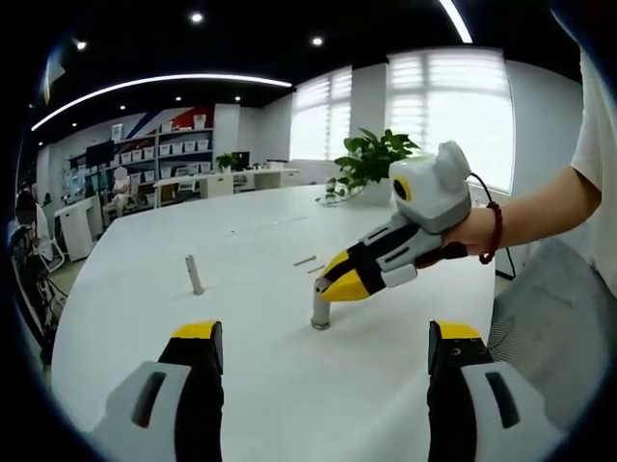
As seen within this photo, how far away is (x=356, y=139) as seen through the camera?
0.86 metres

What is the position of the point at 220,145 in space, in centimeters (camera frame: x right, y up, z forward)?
(-261.3, 227.7, 436.9)

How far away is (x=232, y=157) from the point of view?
3.10 metres

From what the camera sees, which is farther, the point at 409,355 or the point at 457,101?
the point at 457,101

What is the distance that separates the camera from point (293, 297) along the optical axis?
282 mm

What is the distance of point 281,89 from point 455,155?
5204 mm

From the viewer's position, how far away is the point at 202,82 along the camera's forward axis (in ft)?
10.27

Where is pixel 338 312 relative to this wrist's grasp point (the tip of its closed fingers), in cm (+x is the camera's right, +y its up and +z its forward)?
(1.8, -4.5, 14.1)

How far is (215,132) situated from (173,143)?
1158 mm

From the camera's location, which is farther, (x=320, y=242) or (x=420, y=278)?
(x=320, y=242)

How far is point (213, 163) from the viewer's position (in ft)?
14.39

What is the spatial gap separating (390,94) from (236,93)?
4145mm

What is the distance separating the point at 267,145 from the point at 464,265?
17.535ft

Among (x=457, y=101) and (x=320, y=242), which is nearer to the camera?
(x=320, y=242)

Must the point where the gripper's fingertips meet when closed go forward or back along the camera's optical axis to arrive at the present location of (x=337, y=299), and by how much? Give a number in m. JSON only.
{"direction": "forward", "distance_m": 0.084}

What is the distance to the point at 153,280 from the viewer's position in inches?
10.56

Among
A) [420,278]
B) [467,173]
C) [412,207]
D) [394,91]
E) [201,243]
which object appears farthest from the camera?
[394,91]

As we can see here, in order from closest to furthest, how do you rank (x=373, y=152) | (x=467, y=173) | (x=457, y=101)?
(x=467, y=173) < (x=373, y=152) < (x=457, y=101)

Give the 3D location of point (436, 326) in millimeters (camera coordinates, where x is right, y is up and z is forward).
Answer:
(61, -50, 90)

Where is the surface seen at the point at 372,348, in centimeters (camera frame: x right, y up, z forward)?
(5.6, -12.7, 19.7)

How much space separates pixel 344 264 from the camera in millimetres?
221

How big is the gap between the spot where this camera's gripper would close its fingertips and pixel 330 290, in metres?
0.08

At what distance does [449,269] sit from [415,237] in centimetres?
26.5

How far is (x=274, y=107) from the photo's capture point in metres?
4.37

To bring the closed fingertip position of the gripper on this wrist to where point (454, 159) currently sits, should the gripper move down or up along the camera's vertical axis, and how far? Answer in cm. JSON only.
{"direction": "up", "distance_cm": 12.2}

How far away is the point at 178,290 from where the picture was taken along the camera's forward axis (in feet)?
0.86

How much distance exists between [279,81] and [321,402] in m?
4.62
